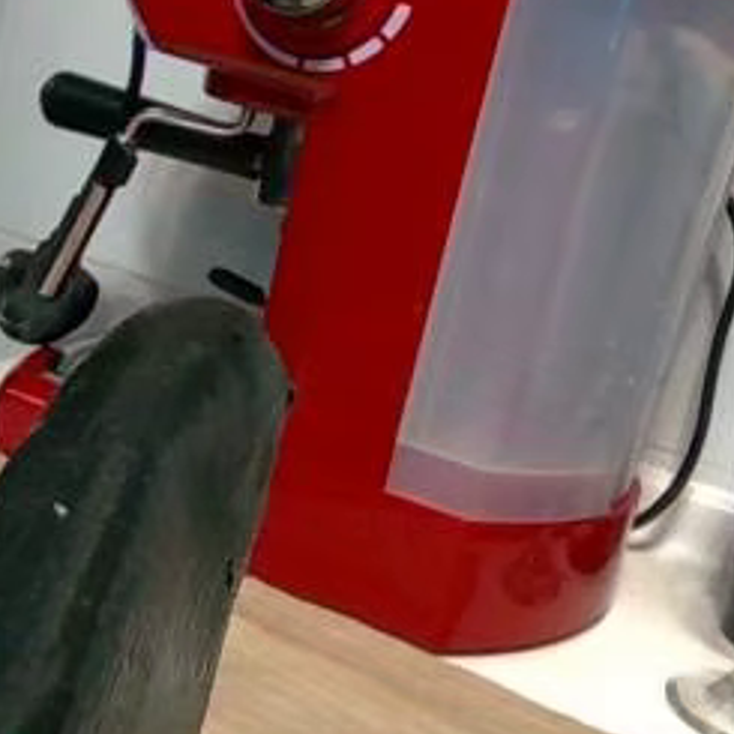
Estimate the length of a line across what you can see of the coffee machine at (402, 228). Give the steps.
True size ≈ 35.8 cm
Edges: (46, 119), (727, 329)
Apparent size = sqrt((727 - 46)^2 + (329 - 119)^2) = 713 px
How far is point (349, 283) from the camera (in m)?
0.45
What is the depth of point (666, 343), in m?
0.48
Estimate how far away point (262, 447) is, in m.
0.10
